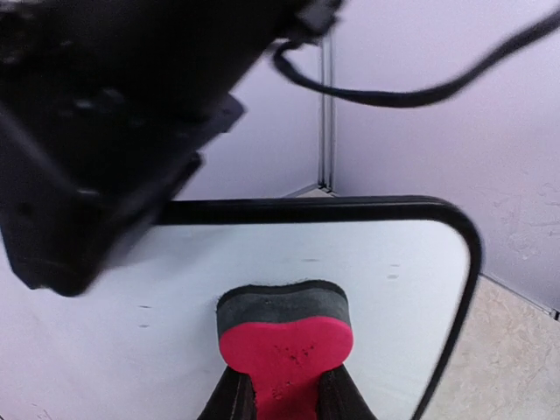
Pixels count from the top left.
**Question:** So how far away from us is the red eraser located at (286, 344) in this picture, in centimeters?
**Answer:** 7.0 cm

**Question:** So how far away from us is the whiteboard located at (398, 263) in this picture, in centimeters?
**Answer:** 8.3 cm

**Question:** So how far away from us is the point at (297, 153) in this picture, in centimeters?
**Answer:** 75.3 cm

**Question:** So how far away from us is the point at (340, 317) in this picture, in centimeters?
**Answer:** 7.2 cm

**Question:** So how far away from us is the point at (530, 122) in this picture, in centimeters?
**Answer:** 37.9 cm

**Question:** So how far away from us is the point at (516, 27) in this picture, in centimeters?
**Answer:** 33.2 cm

